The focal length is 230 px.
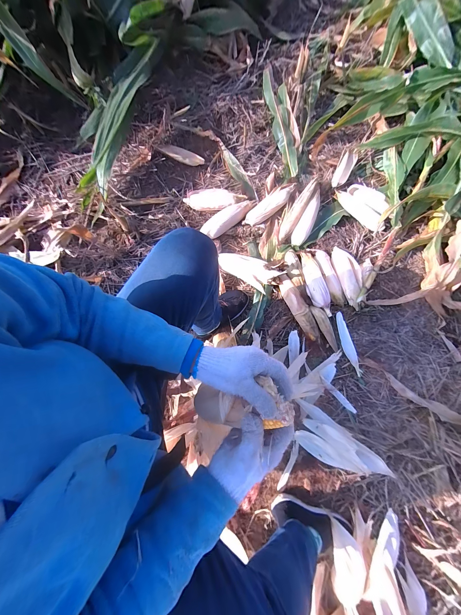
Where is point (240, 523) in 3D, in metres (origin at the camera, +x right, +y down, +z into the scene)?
(0.030, 0.620, 0.651)

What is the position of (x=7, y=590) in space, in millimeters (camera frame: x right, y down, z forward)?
(-137, 174, 139)

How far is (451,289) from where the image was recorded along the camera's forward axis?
821mm

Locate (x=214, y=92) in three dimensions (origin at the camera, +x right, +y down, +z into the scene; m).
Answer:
(-0.084, -1.132, 1.193)

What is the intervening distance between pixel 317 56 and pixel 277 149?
2.181ft

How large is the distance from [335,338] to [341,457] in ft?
1.182

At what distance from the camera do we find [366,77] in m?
1.125

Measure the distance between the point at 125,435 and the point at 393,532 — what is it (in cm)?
86.5

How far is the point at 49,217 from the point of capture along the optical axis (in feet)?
3.089

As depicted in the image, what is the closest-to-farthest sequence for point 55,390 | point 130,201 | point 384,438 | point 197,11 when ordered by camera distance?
1. point 55,390
2. point 384,438
3. point 130,201
4. point 197,11

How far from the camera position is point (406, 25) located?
1.072m

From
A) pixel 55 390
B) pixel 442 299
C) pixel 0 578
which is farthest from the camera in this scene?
pixel 442 299

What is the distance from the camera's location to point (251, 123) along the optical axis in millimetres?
1104

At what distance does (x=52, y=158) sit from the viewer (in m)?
1.108

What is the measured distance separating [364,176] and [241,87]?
75.8cm

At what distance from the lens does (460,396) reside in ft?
2.658

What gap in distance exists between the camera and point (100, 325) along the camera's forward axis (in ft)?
0.996

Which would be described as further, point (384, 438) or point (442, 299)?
point (442, 299)

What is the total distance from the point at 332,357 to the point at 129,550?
70.5 centimetres

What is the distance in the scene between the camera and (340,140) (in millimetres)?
1075

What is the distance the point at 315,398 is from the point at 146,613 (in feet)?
2.029

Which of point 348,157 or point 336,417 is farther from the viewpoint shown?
point 348,157

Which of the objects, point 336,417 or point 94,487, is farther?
point 336,417
